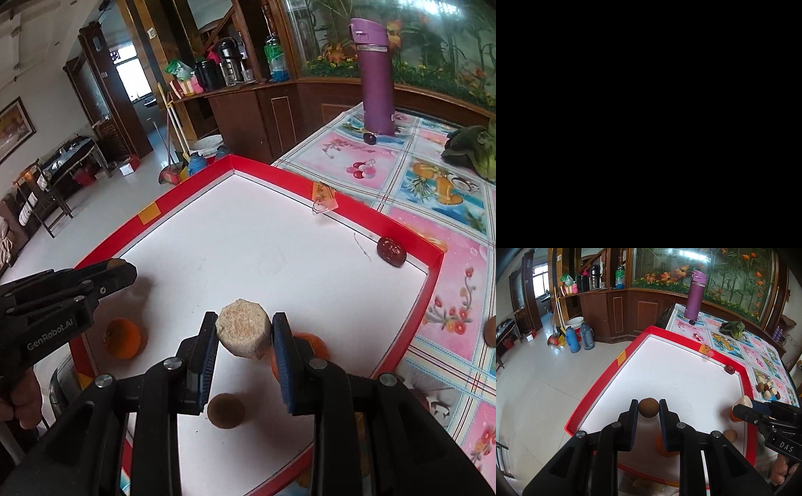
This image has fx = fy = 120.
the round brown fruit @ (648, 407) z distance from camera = 108 mm
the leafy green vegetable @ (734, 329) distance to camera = 352 mm
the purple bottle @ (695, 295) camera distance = 359 mm
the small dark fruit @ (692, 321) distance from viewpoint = 390 mm
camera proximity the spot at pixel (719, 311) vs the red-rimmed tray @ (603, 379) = the red-rimmed tray @ (603, 379)
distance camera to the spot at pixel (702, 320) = 449 mm
